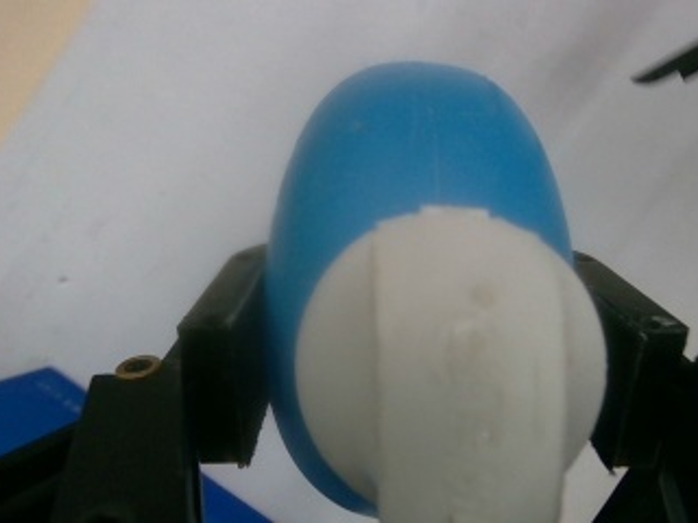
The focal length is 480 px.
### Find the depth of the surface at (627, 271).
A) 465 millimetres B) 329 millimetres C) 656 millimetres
B) 329 millimetres

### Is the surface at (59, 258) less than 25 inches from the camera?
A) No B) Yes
B) Yes

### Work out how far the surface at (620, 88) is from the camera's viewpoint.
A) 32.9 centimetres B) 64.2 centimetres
A) 32.9 centimetres

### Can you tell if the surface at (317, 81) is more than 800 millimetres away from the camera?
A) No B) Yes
A) No

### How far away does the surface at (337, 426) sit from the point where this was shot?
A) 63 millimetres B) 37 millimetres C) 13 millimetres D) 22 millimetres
A) 63 millimetres

